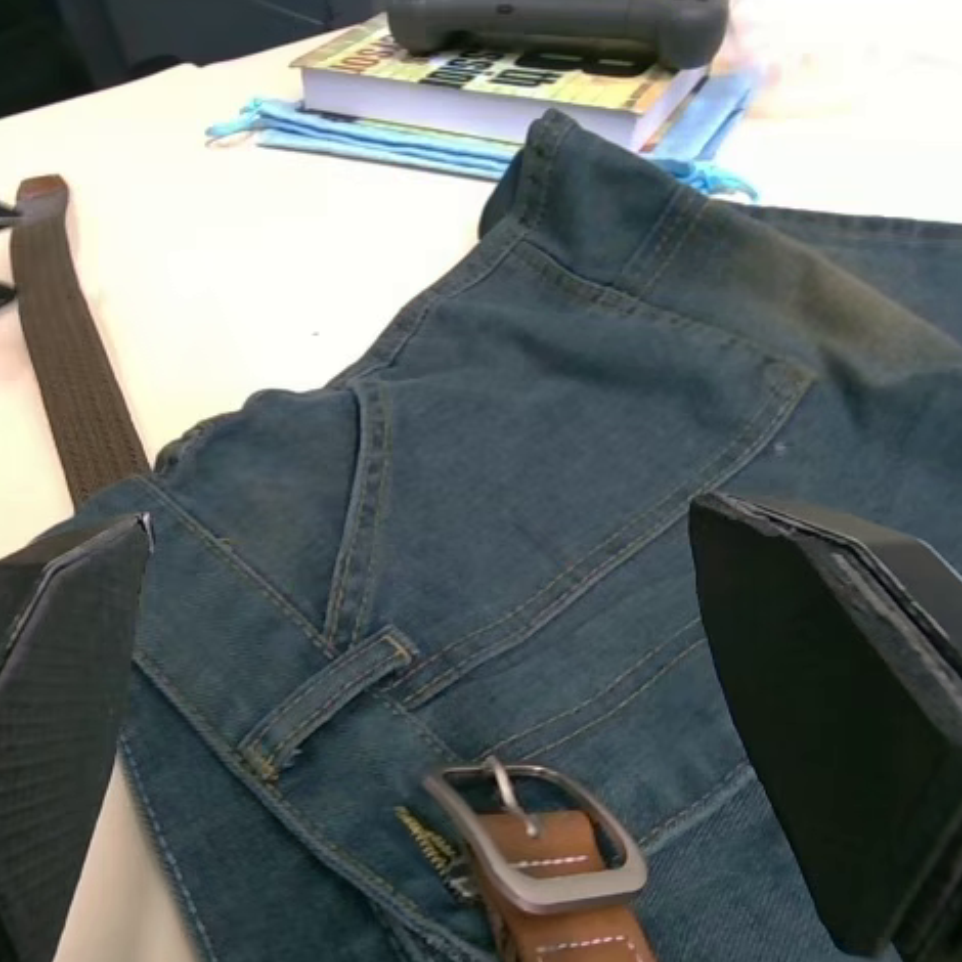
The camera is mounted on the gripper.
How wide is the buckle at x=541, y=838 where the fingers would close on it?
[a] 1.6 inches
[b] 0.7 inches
[a] 1.6 inches
